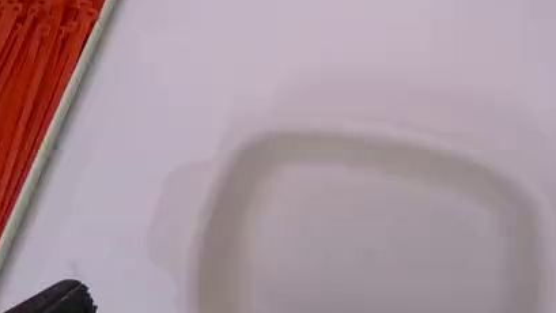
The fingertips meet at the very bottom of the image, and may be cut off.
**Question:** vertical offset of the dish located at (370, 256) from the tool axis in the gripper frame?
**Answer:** 142 mm down

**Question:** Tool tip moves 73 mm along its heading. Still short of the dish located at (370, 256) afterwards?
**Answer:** yes

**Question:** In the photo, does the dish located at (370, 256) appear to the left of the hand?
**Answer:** no

